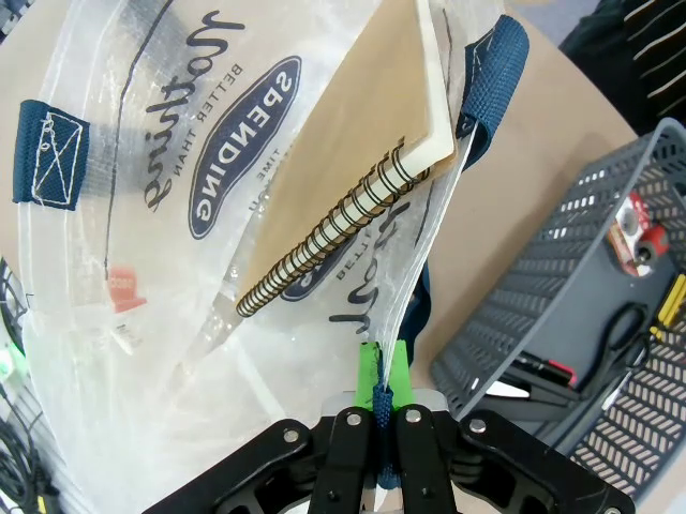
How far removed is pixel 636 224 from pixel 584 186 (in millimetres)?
88

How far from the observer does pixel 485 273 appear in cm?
35.4

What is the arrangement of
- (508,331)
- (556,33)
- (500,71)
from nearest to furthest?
(500,71), (508,331), (556,33)

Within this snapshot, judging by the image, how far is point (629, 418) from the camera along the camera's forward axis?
34.4 centimetres

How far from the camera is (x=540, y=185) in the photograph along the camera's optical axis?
350mm

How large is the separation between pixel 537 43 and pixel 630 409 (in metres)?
0.438

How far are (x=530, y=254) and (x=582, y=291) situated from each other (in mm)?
95

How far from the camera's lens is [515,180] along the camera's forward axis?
0.349 m

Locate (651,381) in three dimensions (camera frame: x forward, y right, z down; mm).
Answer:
(339, 364, 138)

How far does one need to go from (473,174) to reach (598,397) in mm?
303

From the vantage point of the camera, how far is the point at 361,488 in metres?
0.077

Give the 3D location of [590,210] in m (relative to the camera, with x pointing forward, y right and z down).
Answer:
(0.269, 0.200, -0.045)

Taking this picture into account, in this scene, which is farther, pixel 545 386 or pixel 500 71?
pixel 545 386

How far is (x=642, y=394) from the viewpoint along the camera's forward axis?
343 mm

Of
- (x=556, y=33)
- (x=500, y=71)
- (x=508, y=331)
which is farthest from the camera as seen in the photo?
(x=556, y=33)

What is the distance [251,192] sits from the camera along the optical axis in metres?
0.333

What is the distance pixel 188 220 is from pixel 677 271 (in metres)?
0.556

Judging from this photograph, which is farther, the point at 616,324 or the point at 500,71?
the point at 616,324

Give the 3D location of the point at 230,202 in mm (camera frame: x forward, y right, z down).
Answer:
(332, -101, -56)

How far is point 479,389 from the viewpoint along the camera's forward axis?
24.4 centimetres

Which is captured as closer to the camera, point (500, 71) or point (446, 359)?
point (500, 71)

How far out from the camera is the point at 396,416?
0.103m

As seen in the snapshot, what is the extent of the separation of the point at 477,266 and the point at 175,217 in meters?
0.285
